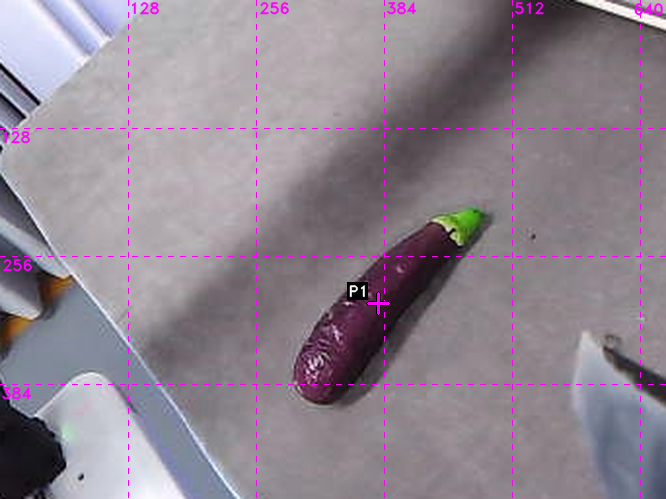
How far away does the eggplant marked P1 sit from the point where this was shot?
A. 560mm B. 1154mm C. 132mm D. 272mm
A
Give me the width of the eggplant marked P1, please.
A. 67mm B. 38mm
B
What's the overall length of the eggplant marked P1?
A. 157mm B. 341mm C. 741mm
A
